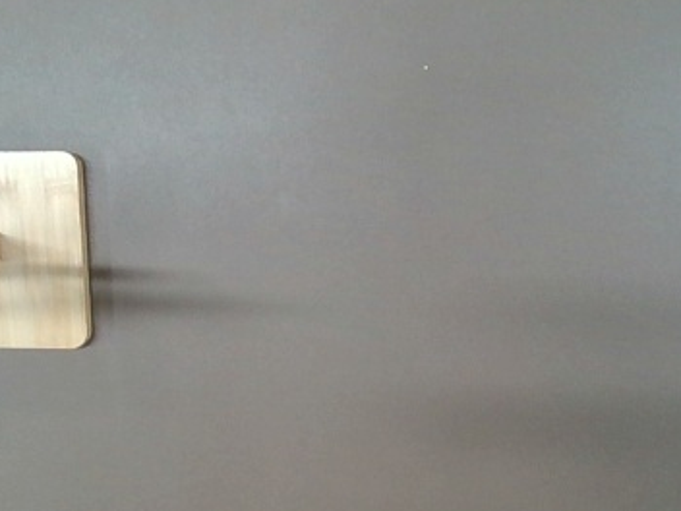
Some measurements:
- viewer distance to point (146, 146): 609 millimetres
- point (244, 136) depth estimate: 606 millimetres
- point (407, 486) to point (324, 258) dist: 205 millimetres
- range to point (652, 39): 588 millimetres
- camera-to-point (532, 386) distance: 610 millimetres
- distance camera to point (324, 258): 610 millimetres
